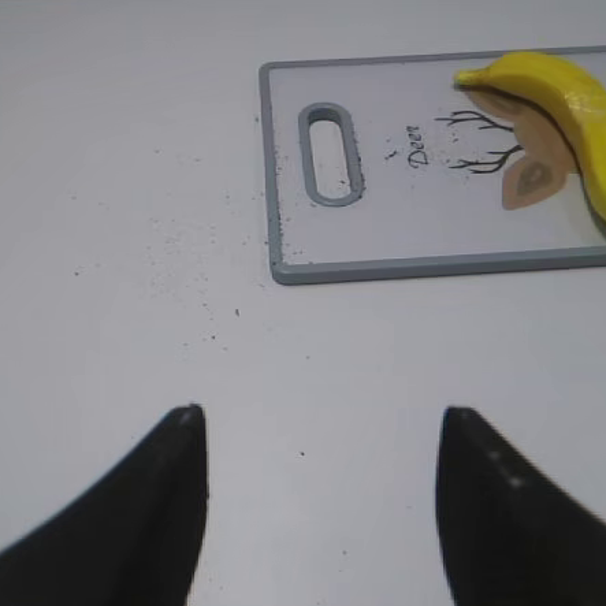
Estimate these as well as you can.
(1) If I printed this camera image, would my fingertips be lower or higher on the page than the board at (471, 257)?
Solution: Lower.
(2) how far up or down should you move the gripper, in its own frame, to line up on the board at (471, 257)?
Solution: Down 63mm.
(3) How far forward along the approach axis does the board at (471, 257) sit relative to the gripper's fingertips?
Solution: Around 300mm.
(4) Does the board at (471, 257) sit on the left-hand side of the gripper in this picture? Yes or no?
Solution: No.
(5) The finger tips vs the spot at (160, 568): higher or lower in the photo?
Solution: Higher.
